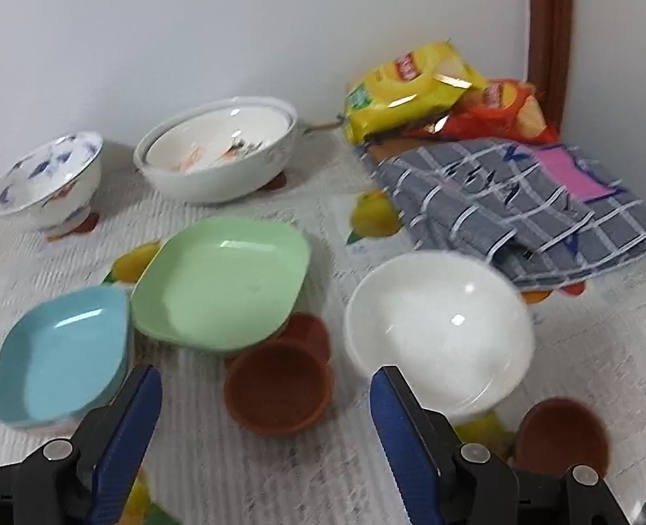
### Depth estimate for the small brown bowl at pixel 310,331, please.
31.6 cm.

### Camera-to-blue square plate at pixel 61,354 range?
30.0 cm.

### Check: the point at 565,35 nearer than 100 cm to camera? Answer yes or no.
Yes.

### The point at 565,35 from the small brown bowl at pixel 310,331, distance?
61.1 cm.

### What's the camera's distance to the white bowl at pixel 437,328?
28.5 cm.

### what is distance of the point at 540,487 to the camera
7.0 cm.

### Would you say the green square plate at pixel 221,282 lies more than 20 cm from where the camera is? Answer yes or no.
Yes.

